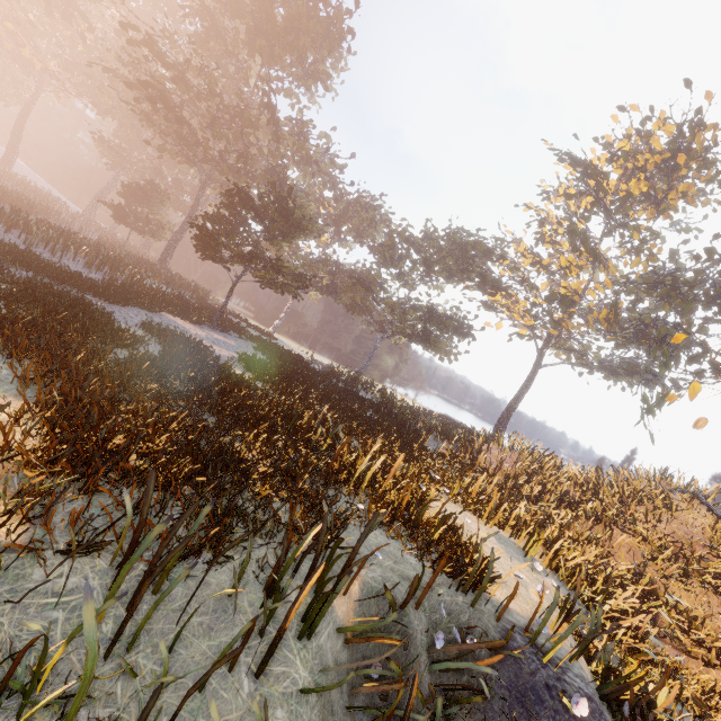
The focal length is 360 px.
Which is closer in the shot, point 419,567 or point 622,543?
point 419,567

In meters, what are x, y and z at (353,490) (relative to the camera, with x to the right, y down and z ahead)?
(-0.17, 3.00, 8.30)

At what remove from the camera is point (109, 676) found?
257 centimetres

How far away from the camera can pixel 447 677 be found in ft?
17.6

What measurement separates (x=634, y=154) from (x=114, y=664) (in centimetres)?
4092

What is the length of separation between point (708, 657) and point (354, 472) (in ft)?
41.0

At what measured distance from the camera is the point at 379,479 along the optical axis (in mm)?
9078

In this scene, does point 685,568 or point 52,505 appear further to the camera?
point 685,568

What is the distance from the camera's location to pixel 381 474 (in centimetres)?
955

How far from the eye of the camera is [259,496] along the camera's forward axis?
585 cm

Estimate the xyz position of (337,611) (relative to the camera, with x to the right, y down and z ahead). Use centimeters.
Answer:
(-29, 313, 450)

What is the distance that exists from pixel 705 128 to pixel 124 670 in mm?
39849

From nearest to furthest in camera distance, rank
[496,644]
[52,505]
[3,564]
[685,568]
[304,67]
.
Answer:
1. [3,564]
2. [52,505]
3. [496,644]
4. [685,568]
5. [304,67]

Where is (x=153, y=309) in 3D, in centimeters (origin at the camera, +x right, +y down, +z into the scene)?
(-939, -233, 1638)

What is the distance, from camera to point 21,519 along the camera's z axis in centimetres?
334

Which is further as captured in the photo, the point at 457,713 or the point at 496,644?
the point at 457,713

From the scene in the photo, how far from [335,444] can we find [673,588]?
13.1 metres

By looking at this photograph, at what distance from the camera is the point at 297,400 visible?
41.0ft

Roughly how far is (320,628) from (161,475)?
291cm

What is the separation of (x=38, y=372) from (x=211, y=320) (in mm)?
15083

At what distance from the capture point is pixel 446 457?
16688 millimetres

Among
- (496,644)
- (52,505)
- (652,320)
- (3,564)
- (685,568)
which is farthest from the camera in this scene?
(652,320)

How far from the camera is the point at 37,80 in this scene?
140 feet
